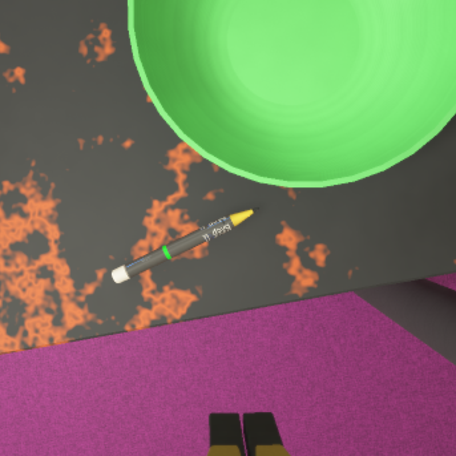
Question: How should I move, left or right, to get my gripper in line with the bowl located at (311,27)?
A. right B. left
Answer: A.

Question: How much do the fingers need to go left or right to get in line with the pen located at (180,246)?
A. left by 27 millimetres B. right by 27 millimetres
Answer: A.

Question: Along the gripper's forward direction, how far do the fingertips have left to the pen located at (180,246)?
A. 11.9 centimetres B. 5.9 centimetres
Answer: A.

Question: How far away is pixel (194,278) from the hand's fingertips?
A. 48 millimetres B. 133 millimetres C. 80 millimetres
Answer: B.

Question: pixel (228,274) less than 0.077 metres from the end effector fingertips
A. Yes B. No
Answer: B.

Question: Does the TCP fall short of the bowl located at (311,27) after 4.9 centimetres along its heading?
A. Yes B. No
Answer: A.

